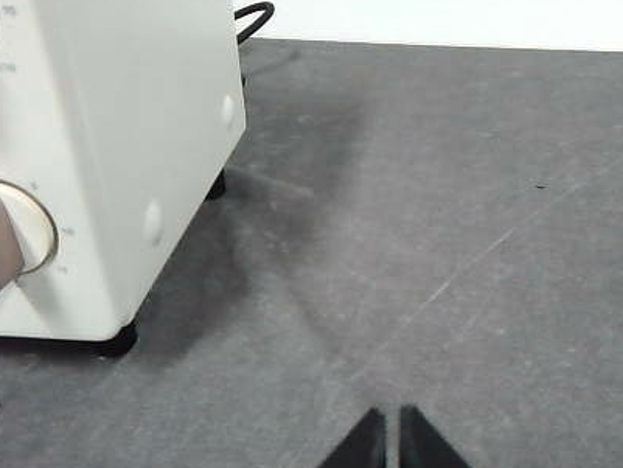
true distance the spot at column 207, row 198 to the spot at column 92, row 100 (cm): 18.5
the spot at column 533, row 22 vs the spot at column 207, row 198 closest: spot at column 207, row 198
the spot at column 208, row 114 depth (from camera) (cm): 36.8
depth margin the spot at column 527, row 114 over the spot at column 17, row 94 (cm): 29.9
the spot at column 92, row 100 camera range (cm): 24.7
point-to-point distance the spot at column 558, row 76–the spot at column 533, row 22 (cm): 7.6
